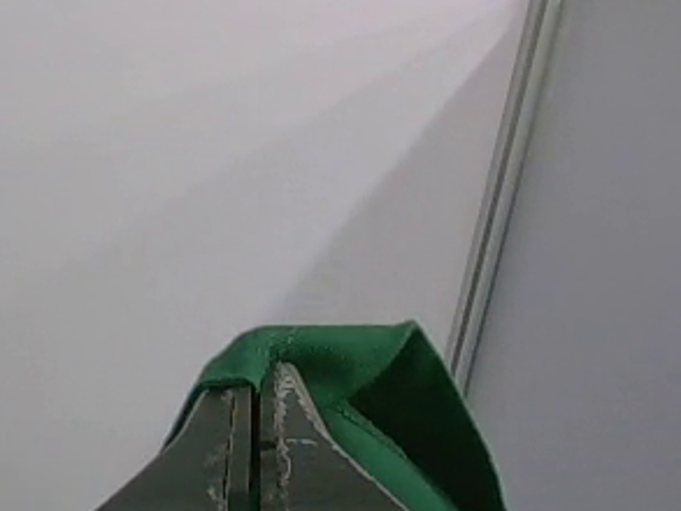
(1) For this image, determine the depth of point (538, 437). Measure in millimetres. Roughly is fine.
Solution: 1060
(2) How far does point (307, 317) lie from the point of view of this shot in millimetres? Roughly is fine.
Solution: 916
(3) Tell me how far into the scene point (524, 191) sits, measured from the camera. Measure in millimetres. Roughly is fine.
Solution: 1053
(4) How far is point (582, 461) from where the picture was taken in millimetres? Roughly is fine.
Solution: 1019
